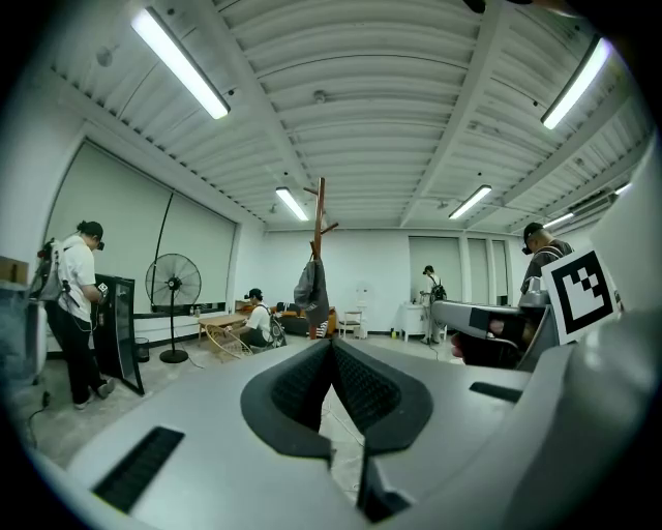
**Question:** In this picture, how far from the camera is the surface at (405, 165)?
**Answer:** 2.62 m

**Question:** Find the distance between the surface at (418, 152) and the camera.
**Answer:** 2.25 m

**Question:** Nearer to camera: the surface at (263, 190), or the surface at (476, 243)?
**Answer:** the surface at (263, 190)

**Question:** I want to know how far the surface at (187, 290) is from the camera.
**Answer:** 2.38 m

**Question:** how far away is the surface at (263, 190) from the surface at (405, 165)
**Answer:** 3.43 m

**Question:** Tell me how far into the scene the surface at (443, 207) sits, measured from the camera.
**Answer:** 3.17 m

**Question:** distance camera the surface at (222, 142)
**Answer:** 2.01 m

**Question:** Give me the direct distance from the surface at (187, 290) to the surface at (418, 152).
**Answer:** 5.04 m

